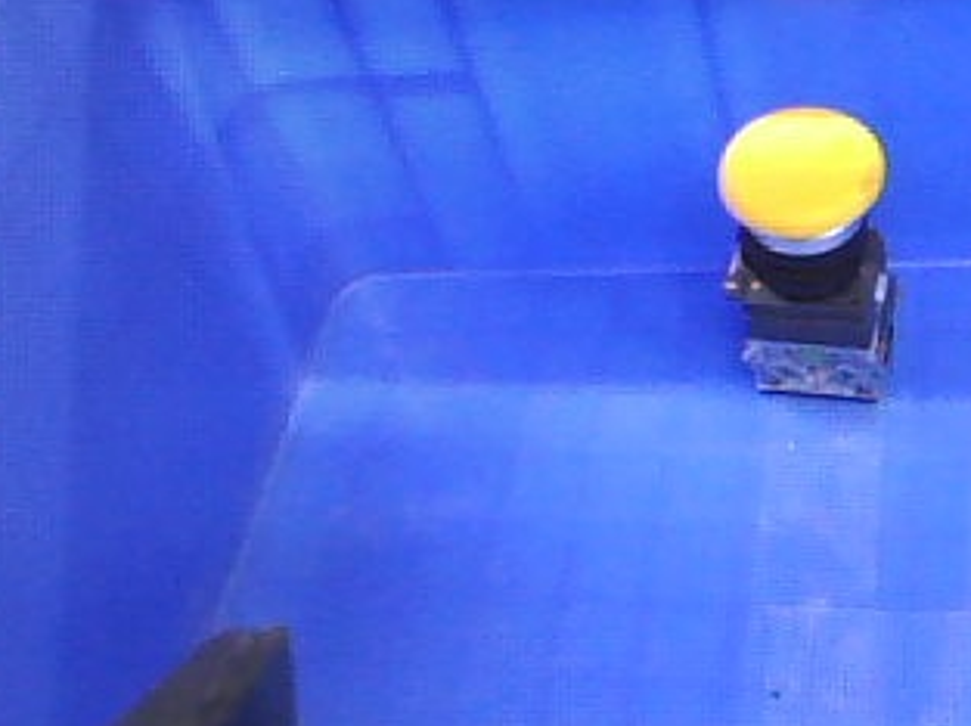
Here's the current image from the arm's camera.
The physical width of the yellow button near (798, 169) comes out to 38 mm.
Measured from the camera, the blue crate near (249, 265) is 419 mm away.
